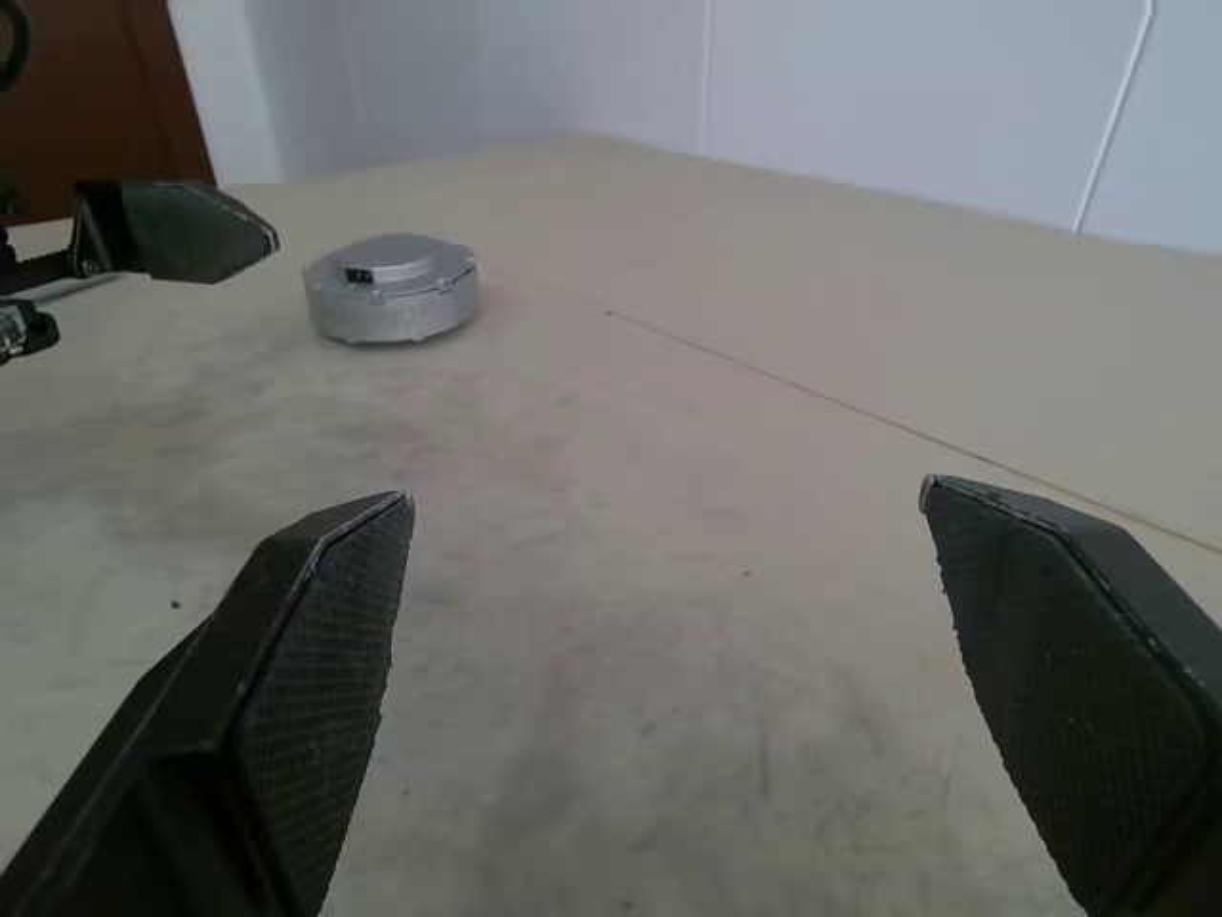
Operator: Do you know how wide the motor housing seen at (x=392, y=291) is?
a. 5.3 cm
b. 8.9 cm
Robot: b
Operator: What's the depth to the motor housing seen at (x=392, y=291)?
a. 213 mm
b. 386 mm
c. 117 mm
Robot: b
